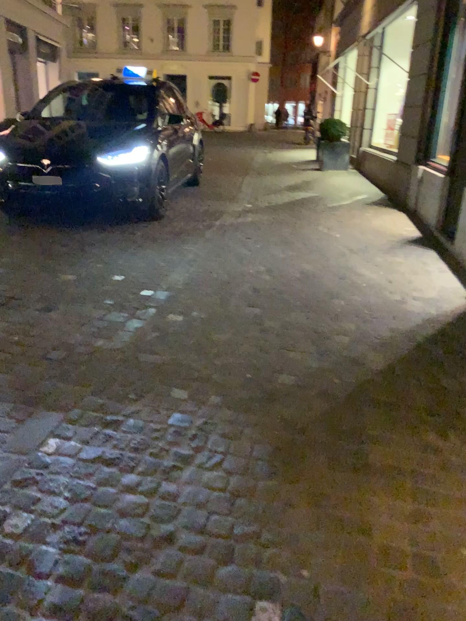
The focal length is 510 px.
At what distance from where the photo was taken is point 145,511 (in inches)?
72.2

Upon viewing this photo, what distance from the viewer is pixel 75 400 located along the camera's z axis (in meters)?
2.49

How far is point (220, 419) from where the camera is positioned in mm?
2391

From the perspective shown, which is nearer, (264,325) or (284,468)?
(284,468)

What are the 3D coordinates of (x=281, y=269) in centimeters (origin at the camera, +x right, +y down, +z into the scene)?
(44, -31, 459)

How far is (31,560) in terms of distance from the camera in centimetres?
162

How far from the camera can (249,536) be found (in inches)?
68.9

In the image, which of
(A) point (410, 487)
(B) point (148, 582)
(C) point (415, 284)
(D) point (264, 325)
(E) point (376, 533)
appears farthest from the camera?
(C) point (415, 284)

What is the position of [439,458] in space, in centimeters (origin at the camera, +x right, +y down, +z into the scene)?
(87, 65, 215)

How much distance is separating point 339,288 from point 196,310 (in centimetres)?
125

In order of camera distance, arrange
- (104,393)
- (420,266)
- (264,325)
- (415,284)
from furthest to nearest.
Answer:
(420,266), (415,284), (264,325), (104,393)

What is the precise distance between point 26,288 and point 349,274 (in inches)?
104

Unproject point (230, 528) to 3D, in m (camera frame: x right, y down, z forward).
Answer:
(-0.01, 0.78, 1.78)

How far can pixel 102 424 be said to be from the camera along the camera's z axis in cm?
231

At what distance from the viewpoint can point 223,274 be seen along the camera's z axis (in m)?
4.40

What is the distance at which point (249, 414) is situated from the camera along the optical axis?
2.44m

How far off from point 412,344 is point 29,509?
2.34m

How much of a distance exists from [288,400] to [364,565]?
1.01m

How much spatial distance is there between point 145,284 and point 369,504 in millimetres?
2637

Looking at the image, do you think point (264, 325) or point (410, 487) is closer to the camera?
point (410, 487)

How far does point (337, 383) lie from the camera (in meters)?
2.74

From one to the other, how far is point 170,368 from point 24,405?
76 centimetres

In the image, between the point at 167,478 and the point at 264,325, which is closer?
the point at 167,478
